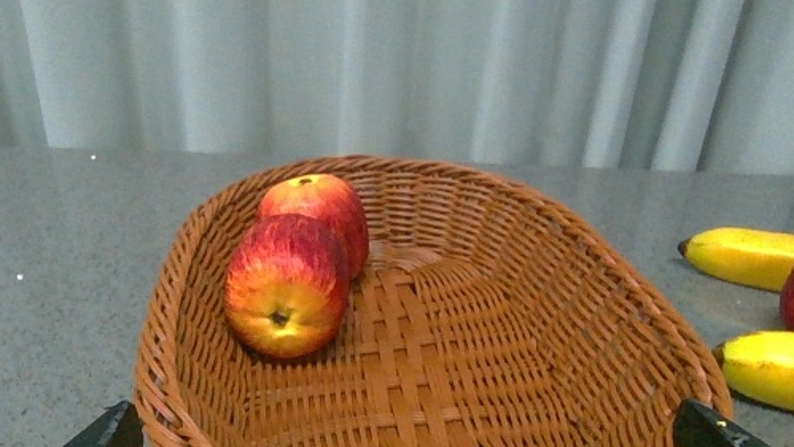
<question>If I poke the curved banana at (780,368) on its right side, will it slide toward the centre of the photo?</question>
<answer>Yes.</answer>
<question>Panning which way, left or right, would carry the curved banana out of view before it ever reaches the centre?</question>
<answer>Left.</answer>
